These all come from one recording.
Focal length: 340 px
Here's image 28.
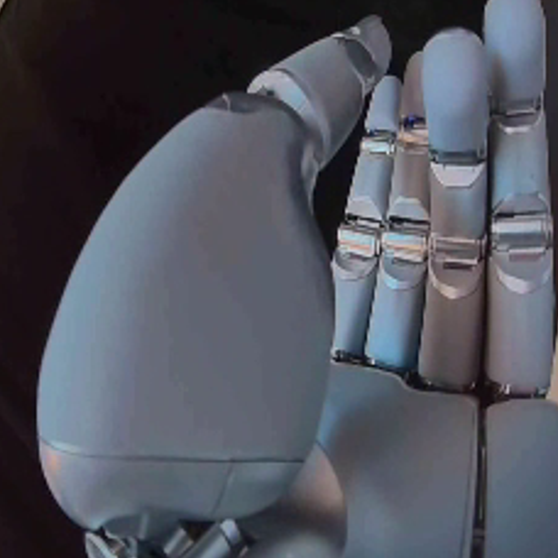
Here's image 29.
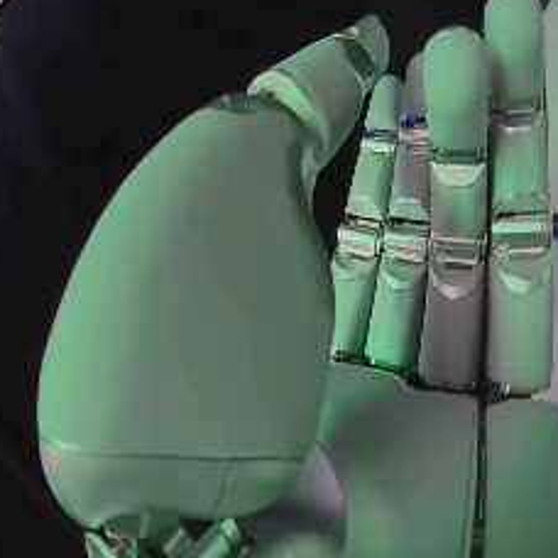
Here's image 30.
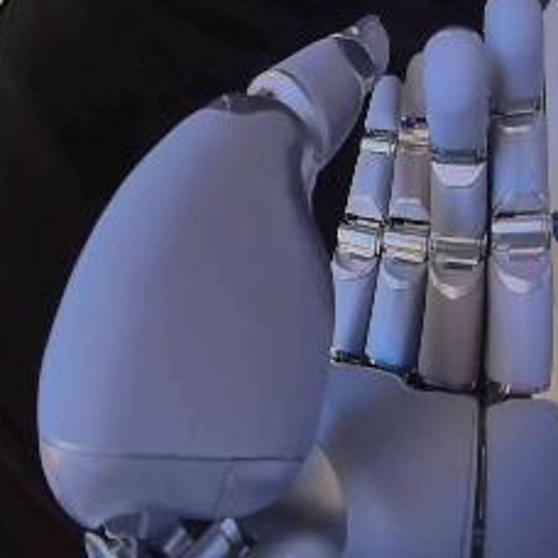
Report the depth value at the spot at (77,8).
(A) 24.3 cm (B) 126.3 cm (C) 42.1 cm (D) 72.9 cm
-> (D) 72.9 cm
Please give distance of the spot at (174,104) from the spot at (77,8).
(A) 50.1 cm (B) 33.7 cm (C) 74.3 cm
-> (A) 50.1 cm
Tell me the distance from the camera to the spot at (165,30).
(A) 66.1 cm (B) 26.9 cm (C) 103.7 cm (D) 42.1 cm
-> (A) 66.1 cm
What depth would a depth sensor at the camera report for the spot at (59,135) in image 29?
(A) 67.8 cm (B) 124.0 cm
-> (A) 67.8 cm
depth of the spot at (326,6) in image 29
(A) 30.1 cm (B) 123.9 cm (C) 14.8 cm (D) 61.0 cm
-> (D) 61.0 cm
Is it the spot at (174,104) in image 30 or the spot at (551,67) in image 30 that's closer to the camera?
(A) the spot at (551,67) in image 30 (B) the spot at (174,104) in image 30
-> (A) the spot at (551,67) in image 30
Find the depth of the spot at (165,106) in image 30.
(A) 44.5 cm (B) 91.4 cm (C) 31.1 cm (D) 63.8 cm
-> (D) 63.8 cm
